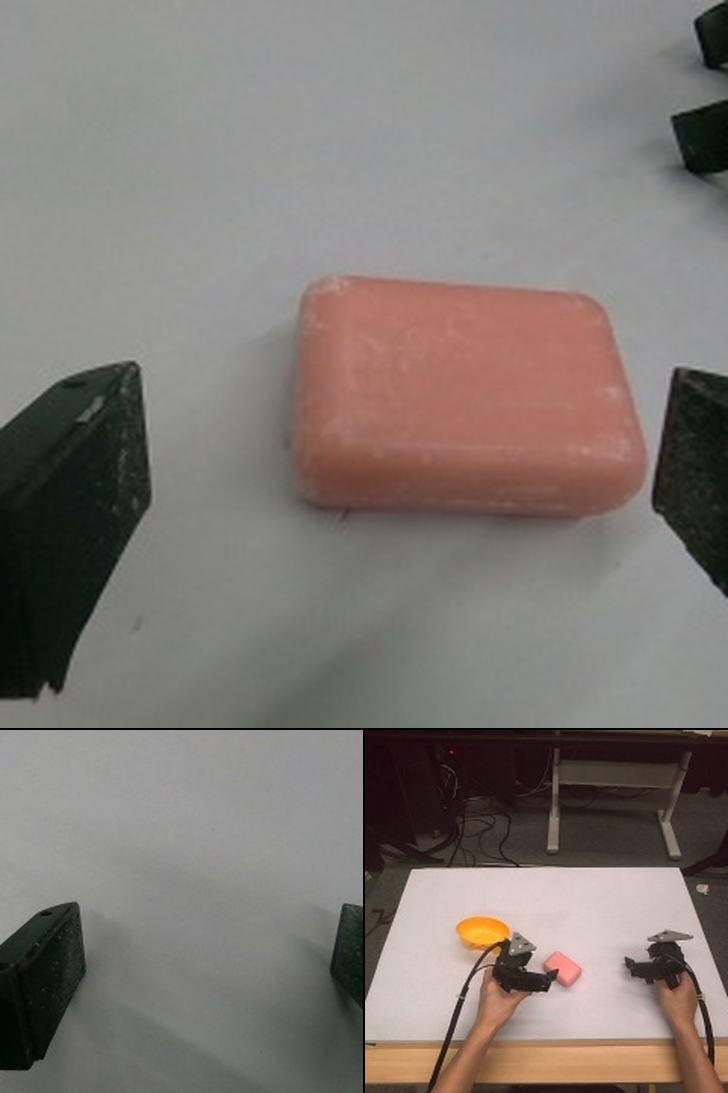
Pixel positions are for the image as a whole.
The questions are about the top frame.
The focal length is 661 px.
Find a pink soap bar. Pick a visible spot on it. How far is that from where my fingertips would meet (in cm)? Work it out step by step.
Where the fingertips would meet: pixel (393, 408), depth ≈ 11.4 cm
Pink soap bar: pixel (465, 399), depth ≈ 14.3 cm
Ahead = object depth − fingertip depth = 14.3 − 11.4 = 2.9 cm
Right of the fingertips ≈ 1.8 cm
Down from the fingertips ≈ 0.0 cm
Distance = √(ahead² + right² + down²) = √(2.9² + 1.8² + 0.0²) = 3.4 cm
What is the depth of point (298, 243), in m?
0.202
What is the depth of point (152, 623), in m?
0.137
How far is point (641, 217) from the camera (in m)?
0.227
